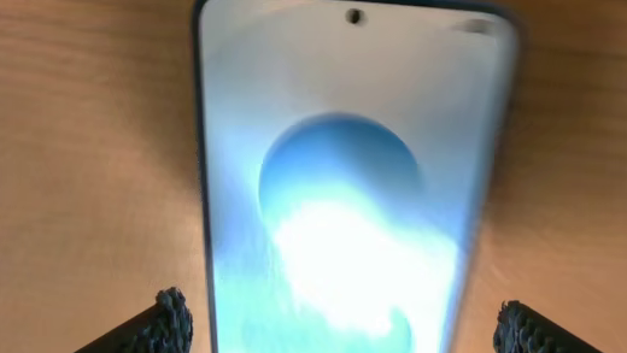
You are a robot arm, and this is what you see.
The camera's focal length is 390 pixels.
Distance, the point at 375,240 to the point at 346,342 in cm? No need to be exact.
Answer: 4 cm.
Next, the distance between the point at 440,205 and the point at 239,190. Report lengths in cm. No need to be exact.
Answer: 6 cm.
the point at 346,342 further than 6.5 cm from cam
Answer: Yes.
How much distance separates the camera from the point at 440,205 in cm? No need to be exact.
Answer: 11 cm.
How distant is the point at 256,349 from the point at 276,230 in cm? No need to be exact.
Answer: 5 cm.
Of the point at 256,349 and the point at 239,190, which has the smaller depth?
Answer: The point at 239,190.
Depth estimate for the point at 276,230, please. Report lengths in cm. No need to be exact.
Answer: 12 cm.
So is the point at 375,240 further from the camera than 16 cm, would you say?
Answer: No.
